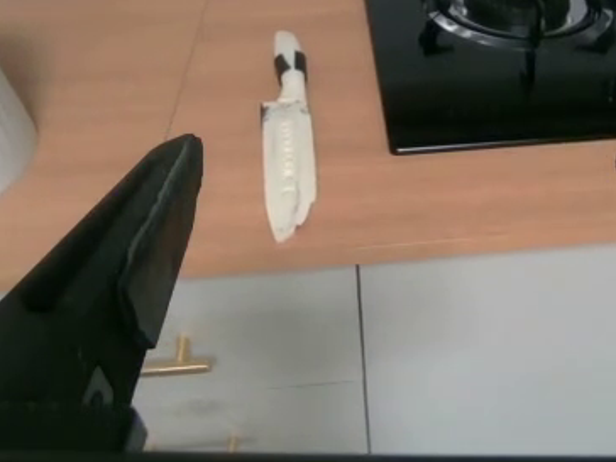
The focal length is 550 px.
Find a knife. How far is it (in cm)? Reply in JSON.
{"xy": [286, 163], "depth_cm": 41.5}
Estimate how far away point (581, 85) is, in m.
0.487
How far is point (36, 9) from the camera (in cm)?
61.9
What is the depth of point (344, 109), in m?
0.468
